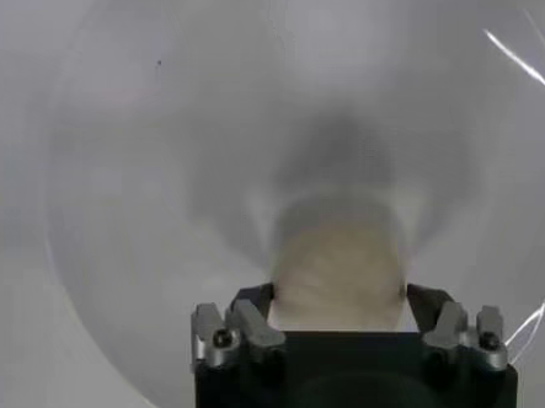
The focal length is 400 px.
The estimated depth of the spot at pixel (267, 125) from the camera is 25 cm.
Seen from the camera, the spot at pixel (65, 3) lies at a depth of 25 cm.
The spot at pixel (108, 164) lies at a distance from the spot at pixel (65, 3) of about 10 cm.
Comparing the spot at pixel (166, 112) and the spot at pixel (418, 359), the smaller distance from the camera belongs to the spot at pixel (418, 359).
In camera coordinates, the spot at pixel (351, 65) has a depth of 25 cm.
